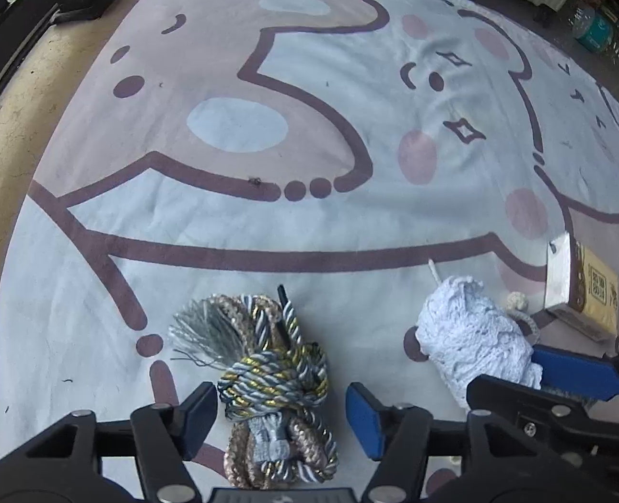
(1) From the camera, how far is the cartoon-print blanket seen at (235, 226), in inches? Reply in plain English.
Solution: The cartoon-print blanket seen at (235, 226) sits 7.6 in from the camera.
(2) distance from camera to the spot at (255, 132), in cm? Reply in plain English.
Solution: From the lens, the spot at (255, 132) is about 21.8 cm away.
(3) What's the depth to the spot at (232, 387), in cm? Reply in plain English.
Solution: The range from the camera to the spot at (232, 387) is 13.2 cm.
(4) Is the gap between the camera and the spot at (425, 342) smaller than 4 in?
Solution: no
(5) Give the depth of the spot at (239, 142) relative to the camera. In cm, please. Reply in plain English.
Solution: The camera sees the spot at (239, 142) at a depth of 21.3 cm.
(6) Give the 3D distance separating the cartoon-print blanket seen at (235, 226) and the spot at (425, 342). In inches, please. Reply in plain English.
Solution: Taking depth into account, the cartoon-print blanket seen at (235, 226) and the spot at (425, 342) are 4.6 in apart.
